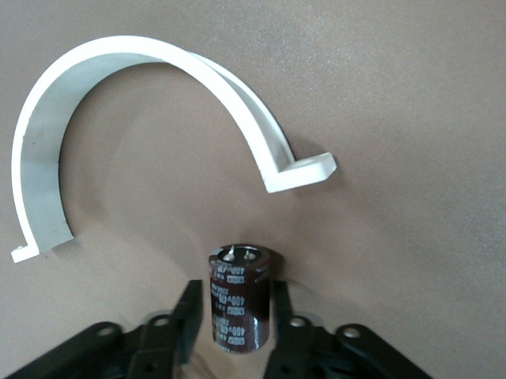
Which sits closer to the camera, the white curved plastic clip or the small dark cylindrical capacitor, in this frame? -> the small dark cylindrical capacitor
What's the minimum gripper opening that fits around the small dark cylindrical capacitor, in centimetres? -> 2.7 cm
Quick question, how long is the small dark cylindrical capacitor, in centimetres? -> 5.0 cm
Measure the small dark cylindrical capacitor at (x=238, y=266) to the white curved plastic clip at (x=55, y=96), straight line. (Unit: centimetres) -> 13.1 cm
